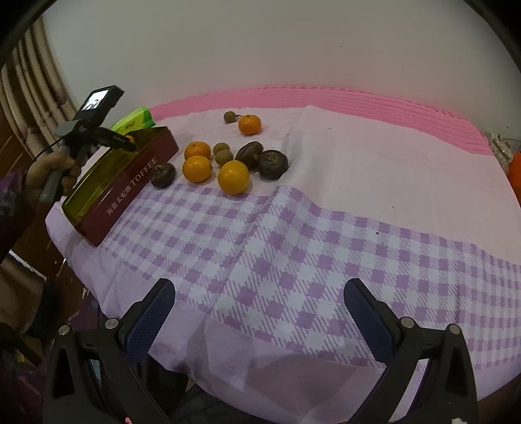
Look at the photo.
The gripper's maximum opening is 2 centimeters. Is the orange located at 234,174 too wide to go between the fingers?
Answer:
yep
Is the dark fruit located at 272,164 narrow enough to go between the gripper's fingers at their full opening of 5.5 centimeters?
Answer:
yep
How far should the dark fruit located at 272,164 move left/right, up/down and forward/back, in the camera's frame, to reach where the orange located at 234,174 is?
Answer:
left 4.5 centimeters, down 1.5 centimeters, back 1.1 centimeters
